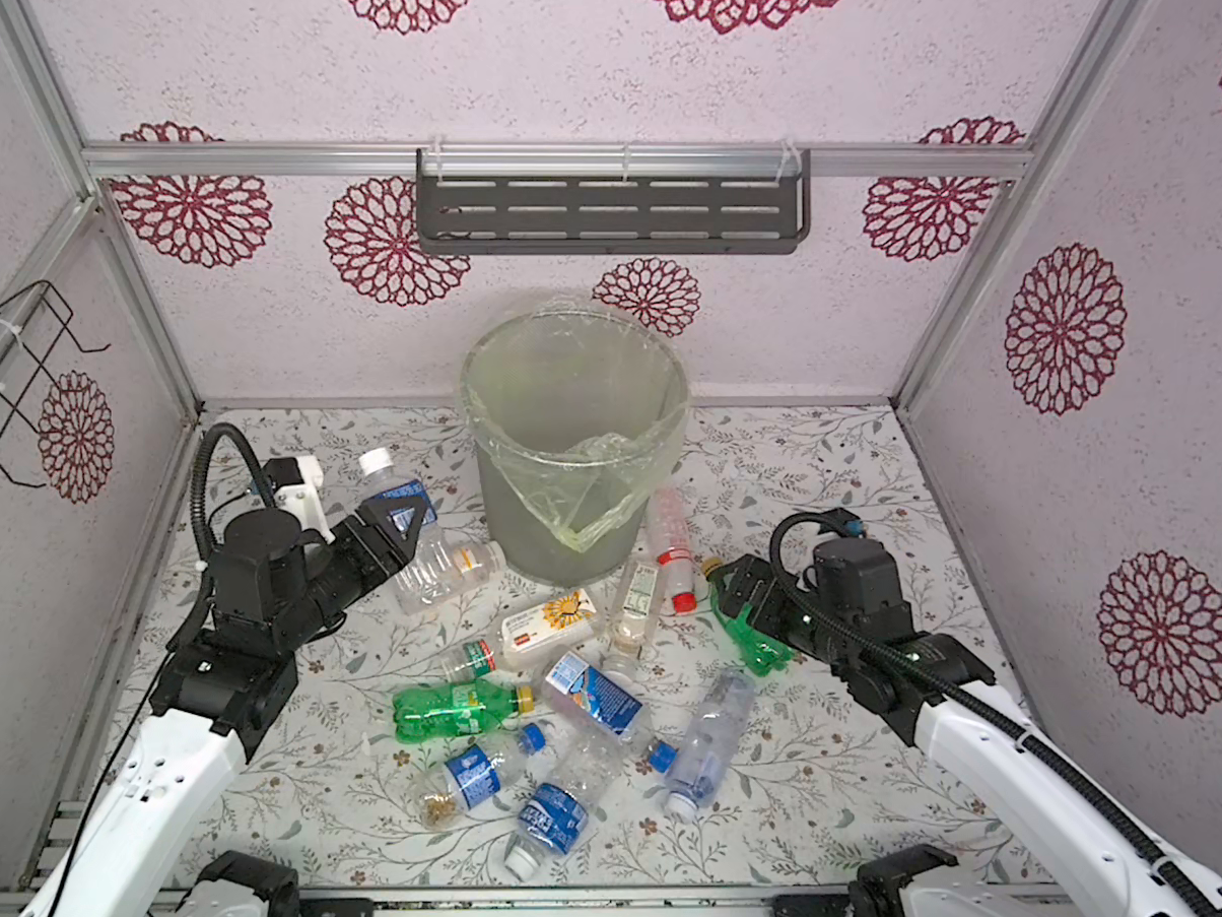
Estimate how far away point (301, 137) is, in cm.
93.7
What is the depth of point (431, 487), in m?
1.126
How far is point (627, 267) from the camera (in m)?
1.104
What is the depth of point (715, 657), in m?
0.953
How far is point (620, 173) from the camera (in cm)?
94.9
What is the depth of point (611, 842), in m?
0.816
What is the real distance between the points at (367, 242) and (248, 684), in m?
0.708
